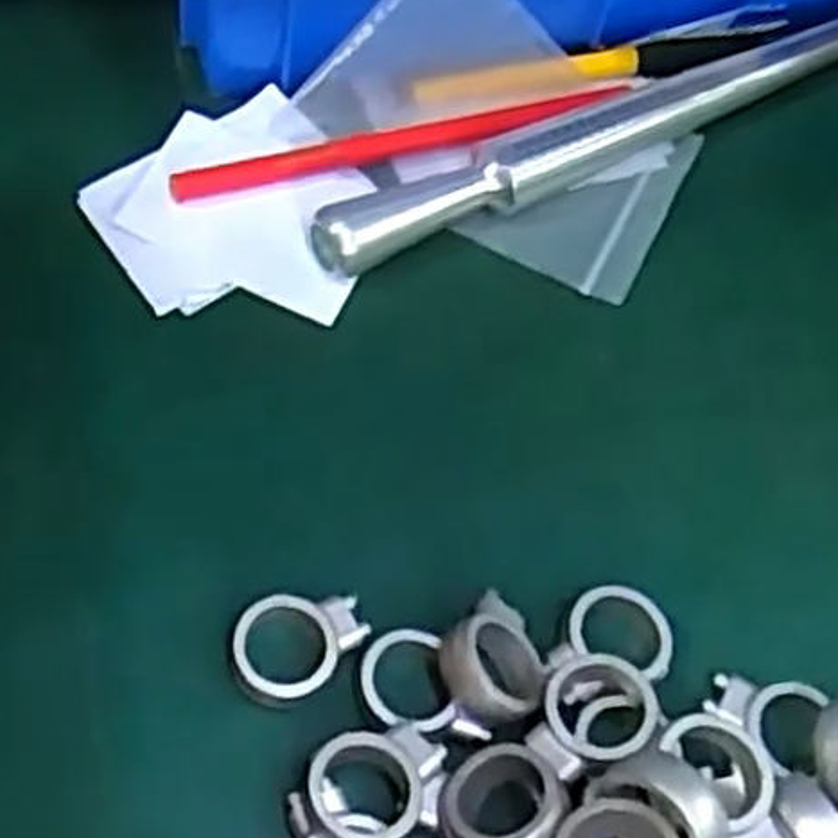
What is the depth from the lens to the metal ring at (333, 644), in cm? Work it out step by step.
Opposite edges: (230, 631), (371, 631)
Physical size parallel to the image plane ≈ 3.5 cm
Size in pixels = 371 − 230 = 141 px
Focal length ≈ 1240 px
Depth = focal length × physical size / size in pixels = 1240 × 3.5 / 141 = 30.8 cm
